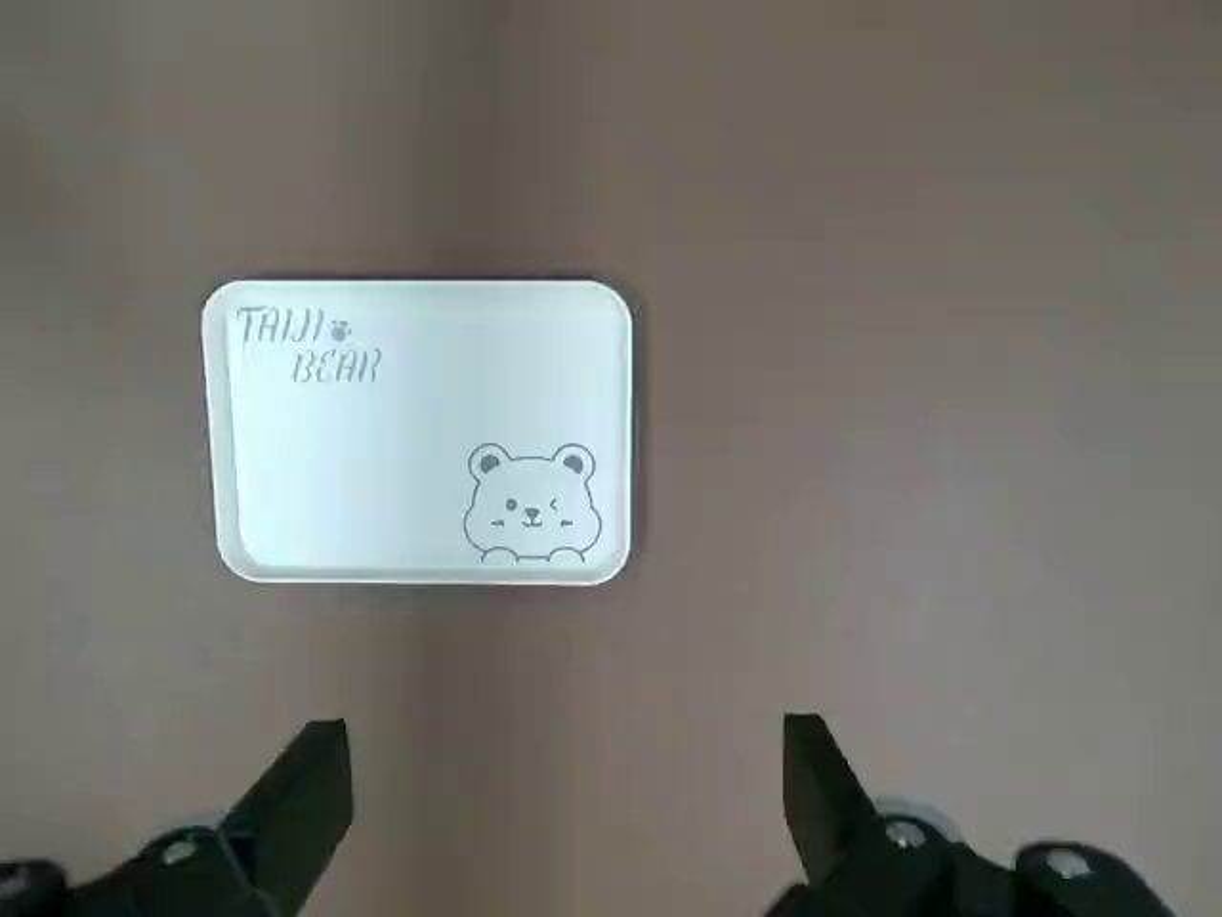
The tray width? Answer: 22.2 centimetres.
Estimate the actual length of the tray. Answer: 31.2 centimetres.
